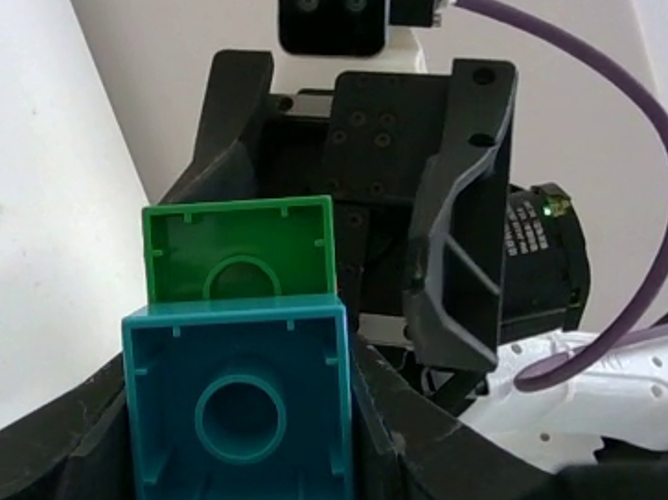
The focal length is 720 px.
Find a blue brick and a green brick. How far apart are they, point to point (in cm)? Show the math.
Blue brick: at (240, 403), depth ≈ 11.2 cm
Green brick: at (260, 247), depth ≈ 12.4 cm
Difference across the image ≈ 2.5 cm
Depth difference = 12.4 - 11.2 = 1.2 cm
Total distance = √(difference across the image² + depth difference²) = √(2.5² + 1.2²) = 2.8 cm
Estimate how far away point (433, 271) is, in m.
0.166
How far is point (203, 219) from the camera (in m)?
0.124
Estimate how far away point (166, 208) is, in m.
0.121
